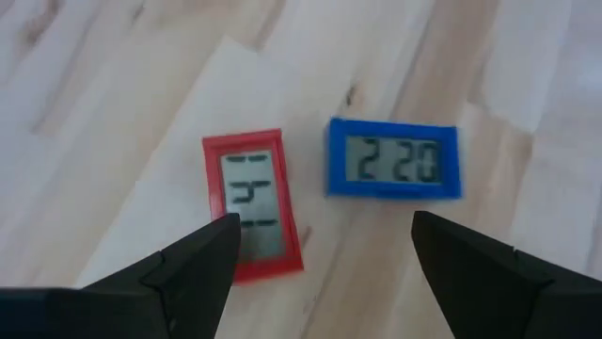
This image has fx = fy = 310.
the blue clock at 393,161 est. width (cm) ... 3.6
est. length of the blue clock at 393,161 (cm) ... 6.3
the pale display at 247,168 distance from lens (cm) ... 13.7
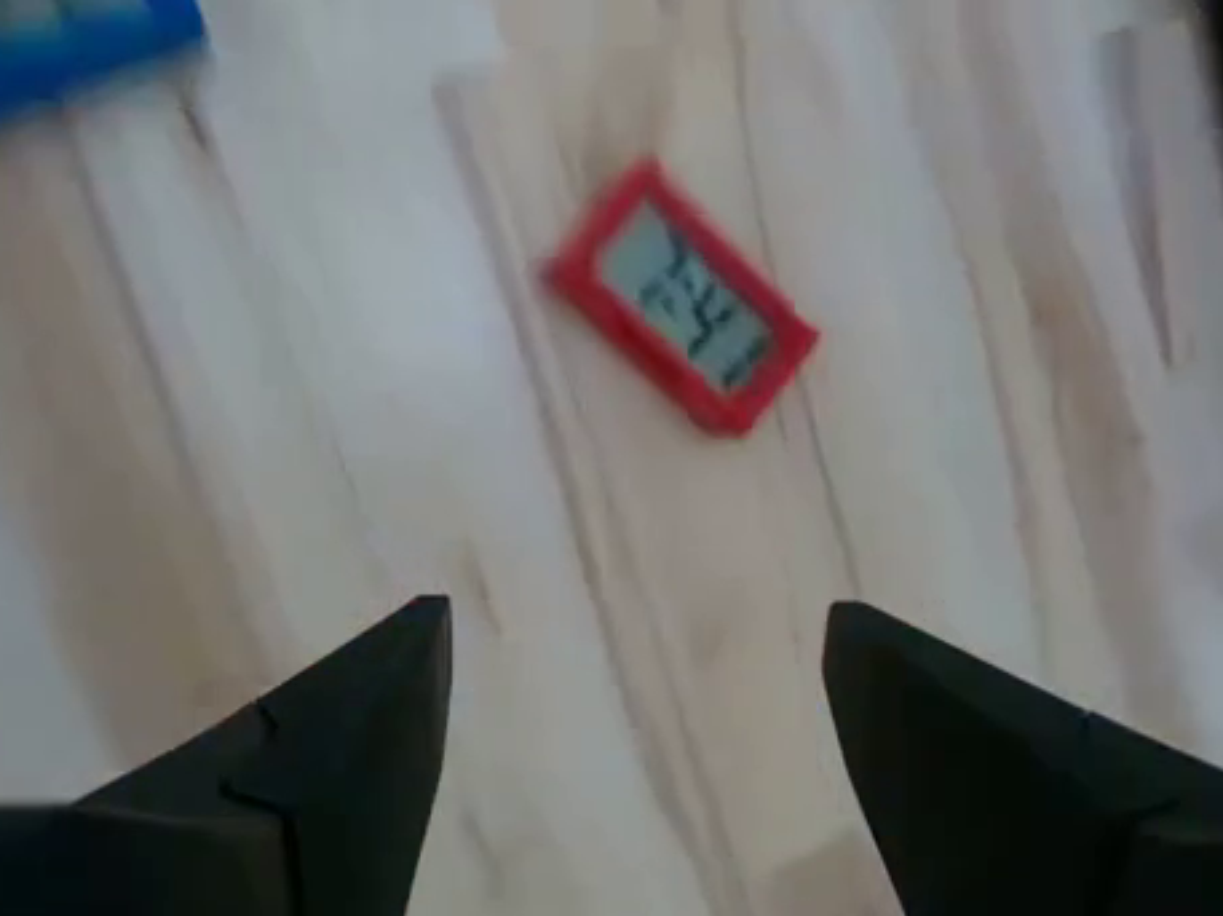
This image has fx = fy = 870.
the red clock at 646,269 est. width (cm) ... 3.5
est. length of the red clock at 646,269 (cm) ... 6.3
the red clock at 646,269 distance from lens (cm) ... 20.6
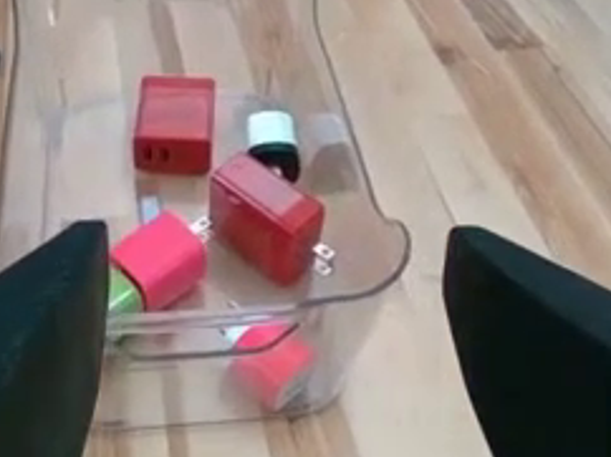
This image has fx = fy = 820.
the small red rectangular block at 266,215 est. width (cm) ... 6.2
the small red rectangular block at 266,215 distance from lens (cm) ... 40.6
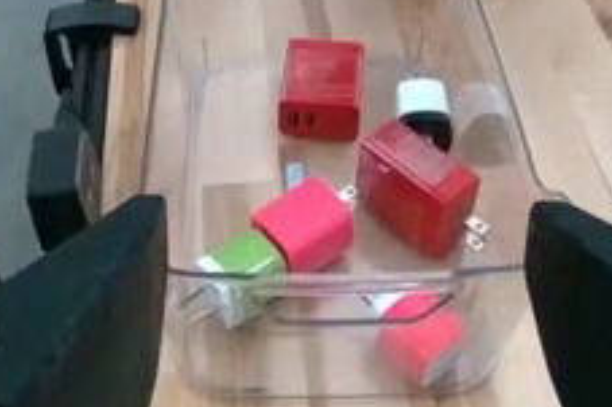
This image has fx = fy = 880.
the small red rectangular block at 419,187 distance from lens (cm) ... 41.5
